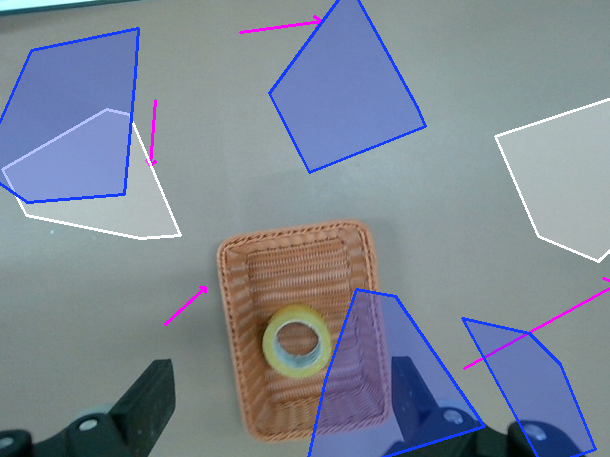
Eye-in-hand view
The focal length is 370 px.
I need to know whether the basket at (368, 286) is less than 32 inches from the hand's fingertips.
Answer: yes
